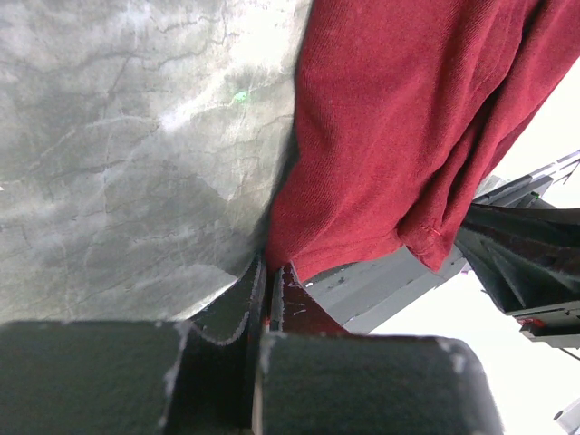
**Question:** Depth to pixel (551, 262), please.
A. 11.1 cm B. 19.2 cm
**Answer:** B

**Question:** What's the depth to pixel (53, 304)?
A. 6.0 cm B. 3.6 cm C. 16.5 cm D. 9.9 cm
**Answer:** D

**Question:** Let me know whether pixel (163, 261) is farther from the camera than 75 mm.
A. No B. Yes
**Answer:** B

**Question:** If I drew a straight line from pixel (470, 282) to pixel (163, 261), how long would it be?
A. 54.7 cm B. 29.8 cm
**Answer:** A

